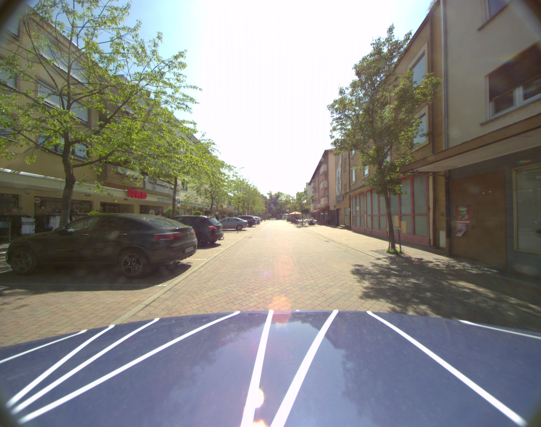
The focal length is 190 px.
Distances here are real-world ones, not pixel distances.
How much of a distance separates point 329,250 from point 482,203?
5.46 meters

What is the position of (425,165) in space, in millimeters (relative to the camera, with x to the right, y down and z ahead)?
(4713, -1443, 5755)

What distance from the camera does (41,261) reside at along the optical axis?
4720 millimetres

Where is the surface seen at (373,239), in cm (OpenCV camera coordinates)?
(675, 172, 1243)

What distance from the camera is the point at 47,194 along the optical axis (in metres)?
11.0

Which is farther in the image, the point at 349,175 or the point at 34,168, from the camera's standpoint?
the point at 349,175

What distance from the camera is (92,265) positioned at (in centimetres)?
465

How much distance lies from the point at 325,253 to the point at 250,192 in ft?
106

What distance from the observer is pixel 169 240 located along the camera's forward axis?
16.0 ft

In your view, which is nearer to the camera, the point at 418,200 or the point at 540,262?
the point at 540,262

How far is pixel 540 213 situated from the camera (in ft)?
15.6

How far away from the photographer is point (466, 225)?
236 inches

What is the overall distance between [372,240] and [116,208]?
71.4 feet

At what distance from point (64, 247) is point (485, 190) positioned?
11261 millimetres

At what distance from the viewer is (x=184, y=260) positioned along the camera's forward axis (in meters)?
5.24

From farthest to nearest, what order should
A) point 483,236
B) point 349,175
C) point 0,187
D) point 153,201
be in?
point 349,175 → point 153,201 → point 0,187 → point 483,236

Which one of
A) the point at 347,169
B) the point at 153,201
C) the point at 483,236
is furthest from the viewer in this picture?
the point at 347,169

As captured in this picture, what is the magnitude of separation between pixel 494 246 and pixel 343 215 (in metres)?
17.7

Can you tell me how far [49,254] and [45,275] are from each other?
120 cm

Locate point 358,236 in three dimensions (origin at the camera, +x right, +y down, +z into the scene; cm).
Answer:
(657, 175, 1413)

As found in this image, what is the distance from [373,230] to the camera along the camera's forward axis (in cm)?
1424

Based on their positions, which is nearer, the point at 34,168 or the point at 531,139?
the point at 531,139

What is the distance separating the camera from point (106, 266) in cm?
468
